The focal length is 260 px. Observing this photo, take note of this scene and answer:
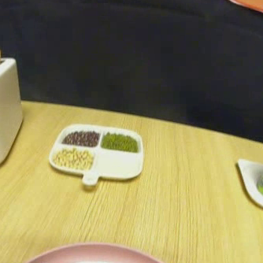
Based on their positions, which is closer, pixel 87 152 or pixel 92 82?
pixel 87 152

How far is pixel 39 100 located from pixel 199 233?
723mm

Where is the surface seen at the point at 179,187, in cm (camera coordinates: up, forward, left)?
(-10.3, 42.0, -8.2)

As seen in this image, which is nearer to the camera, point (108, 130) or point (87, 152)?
point (87, 152)

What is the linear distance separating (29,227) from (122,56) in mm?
563

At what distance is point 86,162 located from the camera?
431 millimetres

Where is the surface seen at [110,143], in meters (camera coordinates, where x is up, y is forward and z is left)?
(-0.027, 0.496, 0.040)

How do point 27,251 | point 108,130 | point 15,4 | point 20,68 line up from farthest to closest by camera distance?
1. point 20,68
2. point 15,4
3. point 108,130
4. point 27,251

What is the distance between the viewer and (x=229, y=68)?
638mm

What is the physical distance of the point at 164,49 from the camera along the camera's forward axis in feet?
2.15

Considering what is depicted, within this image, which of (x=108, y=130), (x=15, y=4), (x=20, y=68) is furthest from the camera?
(x=20, y=68)

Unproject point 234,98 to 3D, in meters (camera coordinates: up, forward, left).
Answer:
(0.115, 0.679, -0.287)

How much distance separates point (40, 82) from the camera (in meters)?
0.81

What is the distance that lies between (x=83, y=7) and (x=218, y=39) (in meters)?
0.36

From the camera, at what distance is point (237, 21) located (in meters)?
0.56

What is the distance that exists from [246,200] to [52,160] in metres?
0.35

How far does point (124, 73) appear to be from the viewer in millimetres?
723

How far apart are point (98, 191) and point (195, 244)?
172mm

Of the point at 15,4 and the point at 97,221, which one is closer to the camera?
the point at 97,221

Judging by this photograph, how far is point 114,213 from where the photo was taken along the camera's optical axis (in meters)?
0.34

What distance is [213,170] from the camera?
1.580 feet

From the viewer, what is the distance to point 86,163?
428 mm

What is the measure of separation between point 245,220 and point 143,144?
0.885 feet
